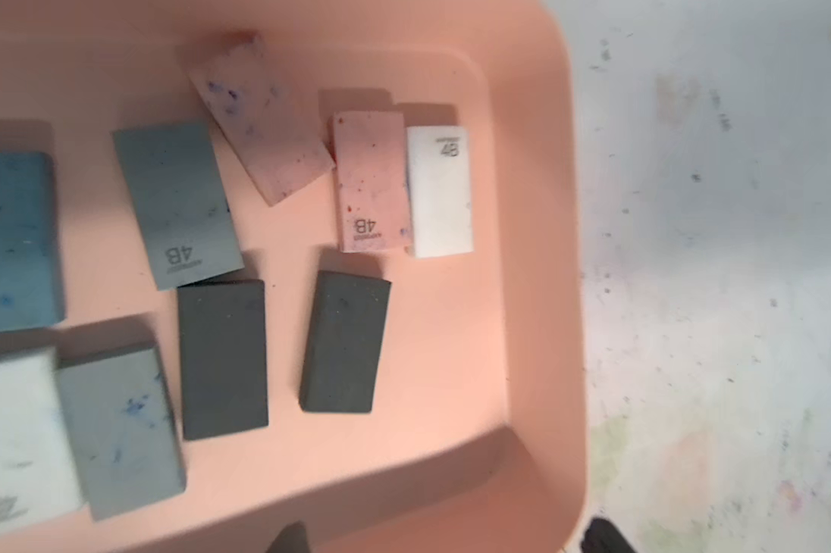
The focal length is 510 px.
> Align with the charcoal rectangular rubber eraser seen at x=349, y=304: left or right?
left
> Determine if the black eraser seen at x=223, y=310 is positioned left of the end effector. (Y/N)
Y
